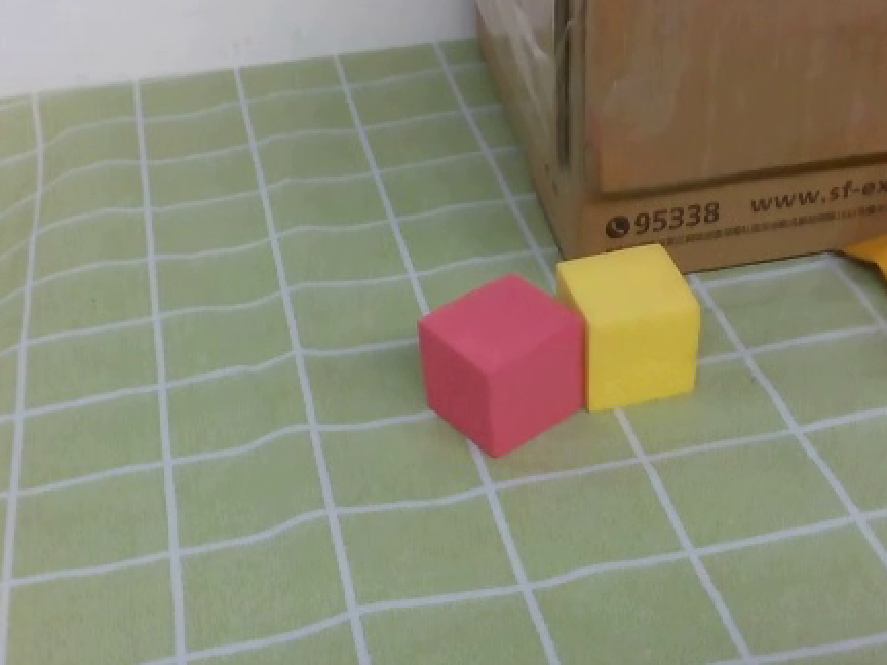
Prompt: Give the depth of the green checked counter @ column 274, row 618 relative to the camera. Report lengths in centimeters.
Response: 35.1 cm

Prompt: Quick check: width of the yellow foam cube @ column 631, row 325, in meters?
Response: 0.036 m

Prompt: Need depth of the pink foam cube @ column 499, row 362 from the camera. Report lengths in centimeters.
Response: 37.2 cm

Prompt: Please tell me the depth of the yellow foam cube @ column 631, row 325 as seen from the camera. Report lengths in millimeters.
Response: 385 mm

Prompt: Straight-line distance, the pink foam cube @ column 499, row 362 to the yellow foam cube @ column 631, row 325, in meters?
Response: 0.045 m

